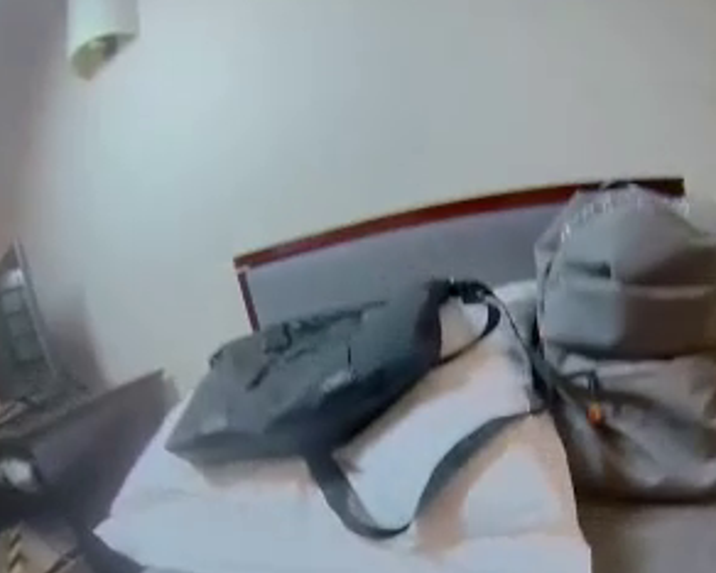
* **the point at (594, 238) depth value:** 36.9 centimetres.
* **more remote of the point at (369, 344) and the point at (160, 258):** The point at (160, 258).
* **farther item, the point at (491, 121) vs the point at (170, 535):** The point at (491, 121).
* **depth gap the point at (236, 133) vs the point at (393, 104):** 12.8 centimetres.
